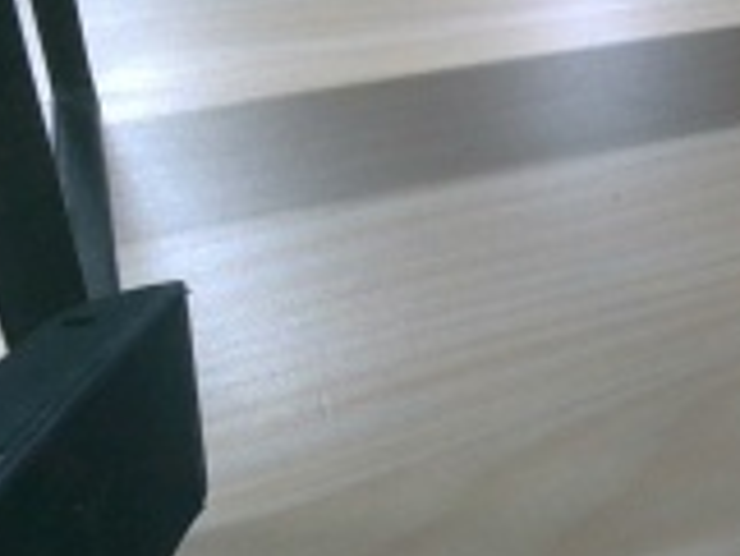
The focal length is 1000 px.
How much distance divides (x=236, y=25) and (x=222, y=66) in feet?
0.13

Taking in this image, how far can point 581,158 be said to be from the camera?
9.20 inches

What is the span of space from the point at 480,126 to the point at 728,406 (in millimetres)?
120

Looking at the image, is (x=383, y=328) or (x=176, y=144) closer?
(x=383, y=328)

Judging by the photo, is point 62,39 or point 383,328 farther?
point 62,39

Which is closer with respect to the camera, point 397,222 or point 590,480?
point 590,480

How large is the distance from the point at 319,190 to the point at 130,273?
47 mm

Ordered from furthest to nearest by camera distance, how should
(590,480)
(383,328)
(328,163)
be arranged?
1. (328,163)
2. (383,328)
3. (590,480)

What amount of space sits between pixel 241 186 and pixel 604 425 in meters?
0.11

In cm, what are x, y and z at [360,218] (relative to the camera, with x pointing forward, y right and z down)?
(21.5, -0.1, -1.3)

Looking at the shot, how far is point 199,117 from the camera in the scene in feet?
0.88

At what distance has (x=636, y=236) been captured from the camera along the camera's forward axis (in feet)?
0.66

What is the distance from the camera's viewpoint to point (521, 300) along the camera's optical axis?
0.18m

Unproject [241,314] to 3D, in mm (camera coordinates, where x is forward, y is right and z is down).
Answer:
(186, -22, 7)

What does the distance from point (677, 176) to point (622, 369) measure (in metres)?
0.08

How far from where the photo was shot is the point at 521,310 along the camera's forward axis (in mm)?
181

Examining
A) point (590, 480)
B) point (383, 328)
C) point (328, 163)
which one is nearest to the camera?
point (590, 480)

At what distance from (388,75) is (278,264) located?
0.10m

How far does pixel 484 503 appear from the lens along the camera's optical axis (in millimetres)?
141

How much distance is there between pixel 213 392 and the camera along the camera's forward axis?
16.8cm

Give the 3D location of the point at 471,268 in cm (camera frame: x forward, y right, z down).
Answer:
(19.5, 2.0, -0.2)

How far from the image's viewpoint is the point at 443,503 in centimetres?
14.1

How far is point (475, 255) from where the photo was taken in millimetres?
198
